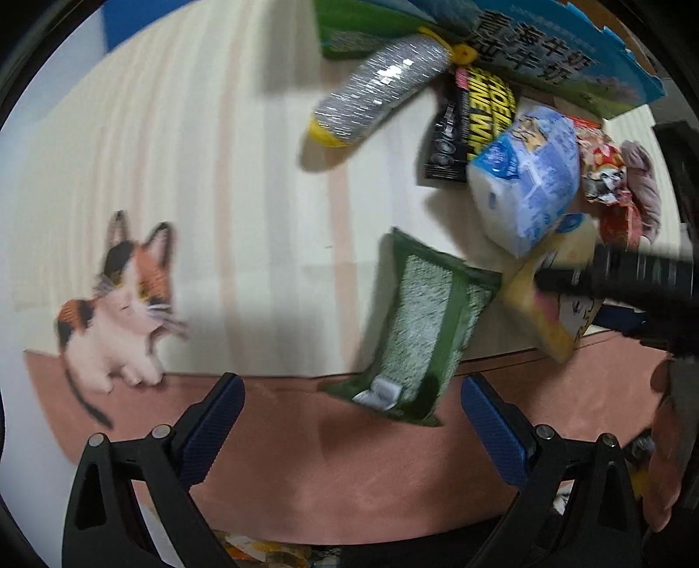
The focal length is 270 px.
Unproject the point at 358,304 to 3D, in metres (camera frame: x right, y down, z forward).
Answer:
(0.006, 0.010, 0.211)

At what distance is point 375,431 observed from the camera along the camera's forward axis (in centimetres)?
22.0

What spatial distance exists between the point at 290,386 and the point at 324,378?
1.25 inches

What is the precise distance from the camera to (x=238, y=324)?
0.216 m

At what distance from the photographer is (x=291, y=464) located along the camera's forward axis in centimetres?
22.6

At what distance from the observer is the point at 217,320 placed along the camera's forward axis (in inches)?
8.51

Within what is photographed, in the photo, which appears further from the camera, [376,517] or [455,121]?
[376,517]

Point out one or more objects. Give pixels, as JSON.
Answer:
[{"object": "green plastic pouch", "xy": [420, 323]}]

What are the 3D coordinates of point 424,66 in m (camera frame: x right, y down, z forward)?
(0.058, -0.177, 0.149)

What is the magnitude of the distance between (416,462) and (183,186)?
0.349 m

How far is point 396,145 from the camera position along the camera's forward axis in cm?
19.7

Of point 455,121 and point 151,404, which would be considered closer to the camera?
point 455,121

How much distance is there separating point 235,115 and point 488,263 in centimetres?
26.6

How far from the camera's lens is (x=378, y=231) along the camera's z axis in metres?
0.205

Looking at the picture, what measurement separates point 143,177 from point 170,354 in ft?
0.626

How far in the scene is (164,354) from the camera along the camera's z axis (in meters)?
0.221

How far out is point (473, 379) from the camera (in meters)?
0.108
